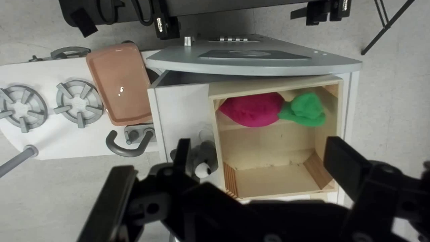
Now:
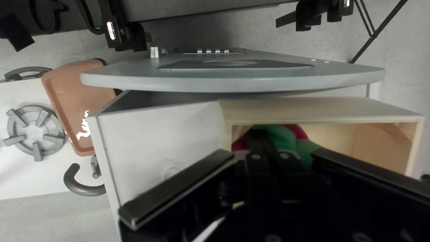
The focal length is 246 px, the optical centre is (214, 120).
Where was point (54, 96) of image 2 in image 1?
[96, 73]
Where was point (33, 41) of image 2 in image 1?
[96, 30]
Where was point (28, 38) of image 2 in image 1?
[94, 27]
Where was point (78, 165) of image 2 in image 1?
[115, 132]
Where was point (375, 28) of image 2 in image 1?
[389, 19]
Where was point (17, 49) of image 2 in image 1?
[84, 36]
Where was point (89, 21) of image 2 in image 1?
[140, 15]
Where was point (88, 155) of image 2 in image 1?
[121, 125]
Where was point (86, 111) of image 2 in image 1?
[122, 87]
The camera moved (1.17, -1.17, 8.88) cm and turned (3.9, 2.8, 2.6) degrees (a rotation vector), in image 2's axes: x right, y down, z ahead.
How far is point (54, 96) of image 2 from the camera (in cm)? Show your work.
Same point in image 1: (96, 73)
Lens distortion: small
Corrected for the turn = (96, 73) rotated by (-3.9, -2.8, -2.6) degrees = (80, 95)
Shift in x = 80 - 54 = 26 px
Pixels from centre = 80 - 214 = -134 px
Depth = (focal length · move right - pixels from centre · move ahead) / shift = (246 · 1.17 - (-134) · 8.88) / 26 = (287.82 - (-1189.92)) / 26 = 1477.74 / 26 = 56.8 cm
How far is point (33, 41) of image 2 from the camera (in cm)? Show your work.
Same point in image 1: (96, 30)
Lens distortion: small
Corrected for the turn = (96, 30) rotated by (-3.9, -2.8, -2.6) degrees = (80, 52)
Shift in x = 80 - 33 = 47 px
Pixels from centre = 80 - 214 = -134 px
Depth = (focal length · move right - pixels from centre · move ahead) / shift = (246 · 1.17 - (-134) · 8.88) / 47 = (287.82 - (-1189.92)) / 47 = 1477.74 / 47 = 31.4 cm
